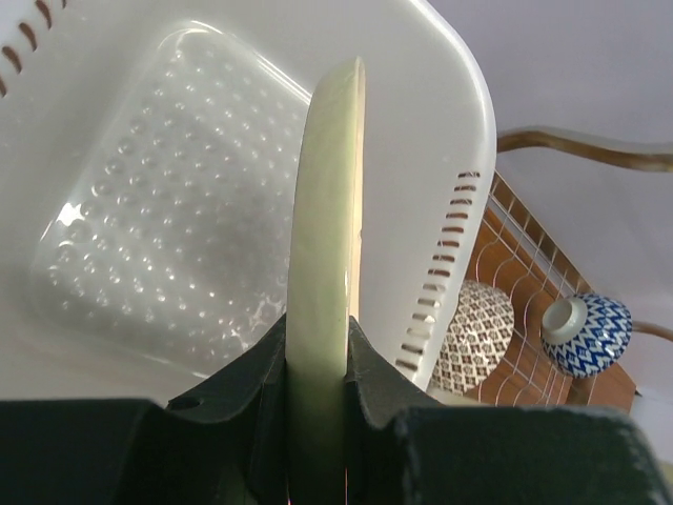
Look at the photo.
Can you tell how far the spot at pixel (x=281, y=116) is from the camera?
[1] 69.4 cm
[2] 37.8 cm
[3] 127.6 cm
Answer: 2
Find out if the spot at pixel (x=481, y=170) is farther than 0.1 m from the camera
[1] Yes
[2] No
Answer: 1
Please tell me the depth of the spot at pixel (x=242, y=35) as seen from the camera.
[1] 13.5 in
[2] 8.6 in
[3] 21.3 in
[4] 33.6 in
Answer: 1
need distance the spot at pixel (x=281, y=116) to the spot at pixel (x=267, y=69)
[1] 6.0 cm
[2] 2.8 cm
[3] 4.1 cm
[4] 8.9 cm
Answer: 3
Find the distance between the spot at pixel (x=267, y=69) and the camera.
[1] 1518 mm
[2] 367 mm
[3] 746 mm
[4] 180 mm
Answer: 2
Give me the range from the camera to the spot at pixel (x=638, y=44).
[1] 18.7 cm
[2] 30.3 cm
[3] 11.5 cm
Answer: 2
